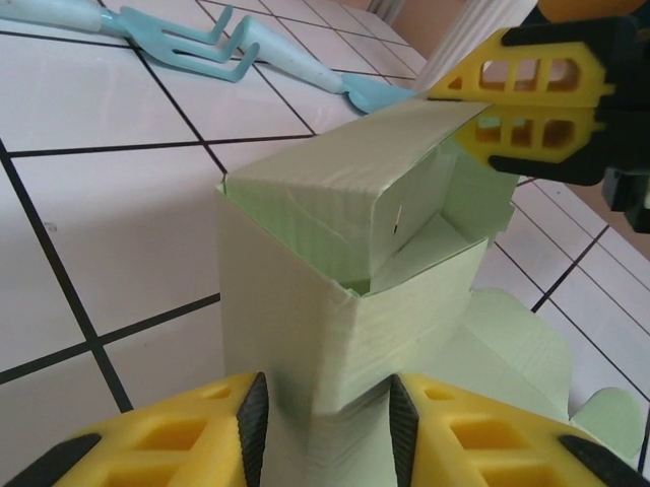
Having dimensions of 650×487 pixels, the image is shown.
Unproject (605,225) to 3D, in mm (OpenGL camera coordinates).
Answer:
(367, 26, -516)

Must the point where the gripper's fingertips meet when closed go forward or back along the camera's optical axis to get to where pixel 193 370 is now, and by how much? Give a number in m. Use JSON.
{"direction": "forward", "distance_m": 0.059}

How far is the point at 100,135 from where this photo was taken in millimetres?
209

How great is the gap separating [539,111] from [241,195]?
0.113 metres

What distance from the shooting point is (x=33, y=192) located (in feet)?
0.557

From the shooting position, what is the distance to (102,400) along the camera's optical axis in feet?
0.434

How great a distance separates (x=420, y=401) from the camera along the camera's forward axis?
0.075 meters

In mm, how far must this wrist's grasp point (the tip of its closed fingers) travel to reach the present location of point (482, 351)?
183

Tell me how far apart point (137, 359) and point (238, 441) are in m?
0.093

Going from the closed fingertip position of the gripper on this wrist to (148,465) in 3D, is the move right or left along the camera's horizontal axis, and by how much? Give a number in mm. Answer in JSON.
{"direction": "left", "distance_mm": 27}

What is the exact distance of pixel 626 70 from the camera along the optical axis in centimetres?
12.2

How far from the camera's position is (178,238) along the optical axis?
0.621 ft

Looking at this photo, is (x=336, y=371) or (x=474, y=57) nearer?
(x=336, y=371)

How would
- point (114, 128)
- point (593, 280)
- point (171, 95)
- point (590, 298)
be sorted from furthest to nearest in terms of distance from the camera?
point (593, 280)
point (590, 298)
point (171, 95)
point (114, 128)

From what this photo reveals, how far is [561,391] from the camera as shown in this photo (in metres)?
0.250

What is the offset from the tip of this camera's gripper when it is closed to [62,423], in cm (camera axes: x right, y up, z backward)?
(-8.2, -2.1, -3.0)

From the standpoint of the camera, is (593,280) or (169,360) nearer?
(169,360)

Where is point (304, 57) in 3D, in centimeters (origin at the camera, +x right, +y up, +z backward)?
(-1.6, 16.3, -34.6)

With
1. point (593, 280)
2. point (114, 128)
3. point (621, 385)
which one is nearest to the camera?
point (114, 128)

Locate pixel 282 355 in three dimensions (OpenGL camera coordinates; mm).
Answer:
(-9, -23, -86)

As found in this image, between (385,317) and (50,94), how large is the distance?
0.227m

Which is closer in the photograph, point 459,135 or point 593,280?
point 459,135

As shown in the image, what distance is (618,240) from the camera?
19.62 inches

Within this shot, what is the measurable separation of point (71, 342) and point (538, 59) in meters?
0.187

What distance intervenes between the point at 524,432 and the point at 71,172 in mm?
203

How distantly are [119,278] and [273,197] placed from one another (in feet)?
0.366

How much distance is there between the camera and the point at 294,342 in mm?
80
